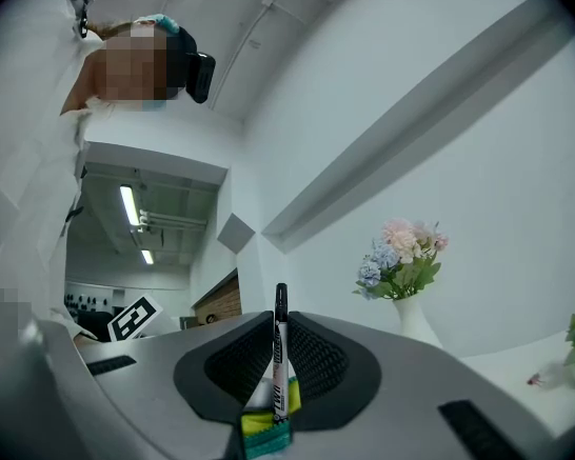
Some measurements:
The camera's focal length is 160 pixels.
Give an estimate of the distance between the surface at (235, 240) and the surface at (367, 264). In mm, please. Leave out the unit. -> 995
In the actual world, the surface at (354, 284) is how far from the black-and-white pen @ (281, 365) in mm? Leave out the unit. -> 605
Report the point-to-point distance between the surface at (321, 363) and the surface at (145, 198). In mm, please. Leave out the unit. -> 3197
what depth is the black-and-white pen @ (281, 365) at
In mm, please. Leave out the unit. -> 87
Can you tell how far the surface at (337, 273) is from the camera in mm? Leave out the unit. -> 681
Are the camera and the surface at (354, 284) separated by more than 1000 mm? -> nope
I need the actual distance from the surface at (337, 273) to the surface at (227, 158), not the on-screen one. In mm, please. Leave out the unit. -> 1267
